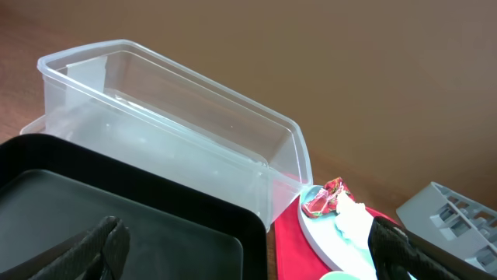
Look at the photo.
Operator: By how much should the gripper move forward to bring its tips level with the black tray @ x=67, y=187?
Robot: Around 5.5 inches
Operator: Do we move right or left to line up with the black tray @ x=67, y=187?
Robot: Left
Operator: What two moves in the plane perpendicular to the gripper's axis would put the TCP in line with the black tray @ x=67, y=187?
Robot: 7.4 inches to the left, 3.4 inches down
